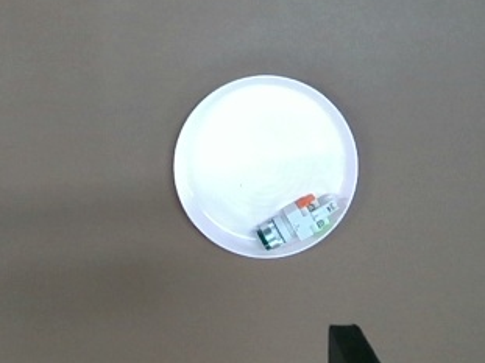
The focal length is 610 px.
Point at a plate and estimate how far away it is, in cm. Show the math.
Pixel: (265, 144)
Edges: (175, 166), (357, 166)
Span in the image = 357 - 175 = 182 px
Physical span ≈ 18.4 cm
Depth = focal length × physical span / span in the image = 610 × 18.4 / 182 = 61.7 cm
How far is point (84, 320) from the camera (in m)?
0.638
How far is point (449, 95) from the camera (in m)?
0.613
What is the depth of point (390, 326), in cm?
62.4
